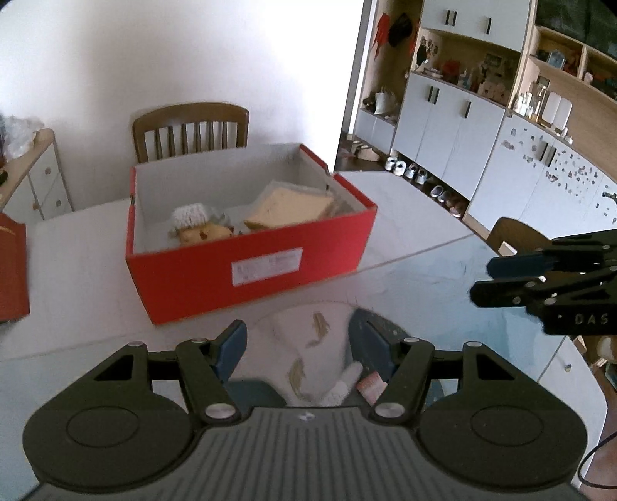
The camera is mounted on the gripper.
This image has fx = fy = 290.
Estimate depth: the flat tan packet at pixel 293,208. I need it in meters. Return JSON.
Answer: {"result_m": 0.369}
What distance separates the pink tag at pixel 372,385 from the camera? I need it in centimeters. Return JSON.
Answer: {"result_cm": 25.6}
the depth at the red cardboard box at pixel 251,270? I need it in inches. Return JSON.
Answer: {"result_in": 11.9}
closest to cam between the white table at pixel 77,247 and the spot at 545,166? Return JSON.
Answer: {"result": "white table at pixel 77,247"}
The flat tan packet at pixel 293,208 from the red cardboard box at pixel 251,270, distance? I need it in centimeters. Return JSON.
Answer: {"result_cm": 10.9}
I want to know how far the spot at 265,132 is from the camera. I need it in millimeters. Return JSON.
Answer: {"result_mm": 1177}
